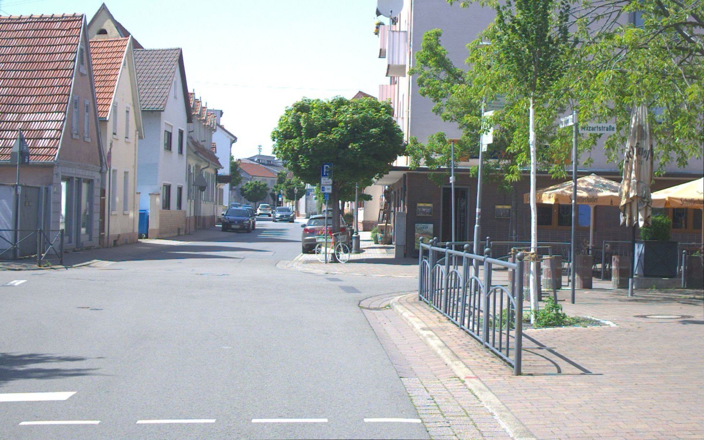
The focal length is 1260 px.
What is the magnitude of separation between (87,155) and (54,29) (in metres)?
4.33

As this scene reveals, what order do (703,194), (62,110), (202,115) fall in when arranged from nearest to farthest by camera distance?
(703,194), (62,110), (202,115)

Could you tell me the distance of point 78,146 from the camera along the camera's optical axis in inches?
1534

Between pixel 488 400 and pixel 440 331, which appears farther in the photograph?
pixel 440 331

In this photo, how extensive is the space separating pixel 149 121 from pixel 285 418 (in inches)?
1695

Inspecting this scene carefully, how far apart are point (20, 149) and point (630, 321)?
26.1 metres

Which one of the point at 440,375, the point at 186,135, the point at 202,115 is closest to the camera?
the point at 440,375

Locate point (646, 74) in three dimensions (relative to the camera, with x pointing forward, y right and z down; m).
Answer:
(21.30, 5.04, -2.38)

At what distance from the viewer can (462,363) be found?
1176cm

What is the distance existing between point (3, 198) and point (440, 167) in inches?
482

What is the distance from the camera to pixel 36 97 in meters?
39.3

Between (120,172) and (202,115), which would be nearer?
(120,172)

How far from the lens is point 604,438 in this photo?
789 cm

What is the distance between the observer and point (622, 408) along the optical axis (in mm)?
9052

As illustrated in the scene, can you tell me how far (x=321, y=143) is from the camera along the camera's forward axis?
3725cm

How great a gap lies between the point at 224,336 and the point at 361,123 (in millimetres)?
22620

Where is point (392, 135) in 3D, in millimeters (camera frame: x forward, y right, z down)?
(37291, 1274, -2363)

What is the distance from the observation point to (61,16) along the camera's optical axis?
40971 mm

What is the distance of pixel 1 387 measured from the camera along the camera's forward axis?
10489mm

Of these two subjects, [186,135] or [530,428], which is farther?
[186,135]

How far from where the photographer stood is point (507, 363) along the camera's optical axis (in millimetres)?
11604

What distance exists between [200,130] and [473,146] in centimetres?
3709

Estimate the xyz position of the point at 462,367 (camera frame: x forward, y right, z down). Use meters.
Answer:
(11.46, 1.03, 1.38)
